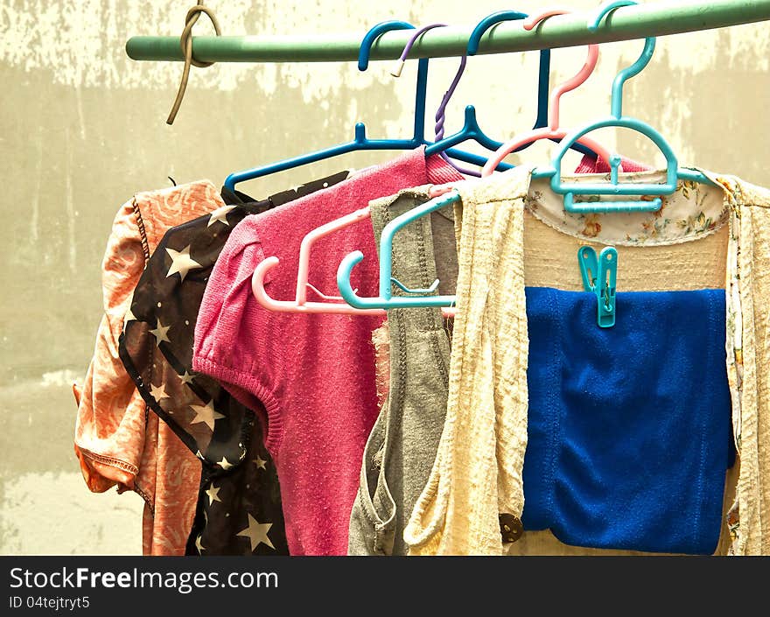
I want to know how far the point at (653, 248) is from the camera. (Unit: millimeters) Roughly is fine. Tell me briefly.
About 1080 millimetres from the camera.
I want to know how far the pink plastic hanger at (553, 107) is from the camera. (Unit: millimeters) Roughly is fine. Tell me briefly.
About 1124 millimetres from the camera.
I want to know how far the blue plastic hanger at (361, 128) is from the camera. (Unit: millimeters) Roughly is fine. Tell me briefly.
About 1238 millimetres from the camera.
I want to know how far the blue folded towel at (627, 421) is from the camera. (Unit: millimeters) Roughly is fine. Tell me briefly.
About 1067 millimetres from the camera.
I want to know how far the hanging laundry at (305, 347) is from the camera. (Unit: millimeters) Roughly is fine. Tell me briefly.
About 1159 millimetres from the camera.
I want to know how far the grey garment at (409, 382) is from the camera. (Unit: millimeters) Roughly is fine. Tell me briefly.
About 1075 millimetres from the camera.
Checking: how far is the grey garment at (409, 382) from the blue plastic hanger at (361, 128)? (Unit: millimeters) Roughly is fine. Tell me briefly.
About 263 millimetres, straight-line.
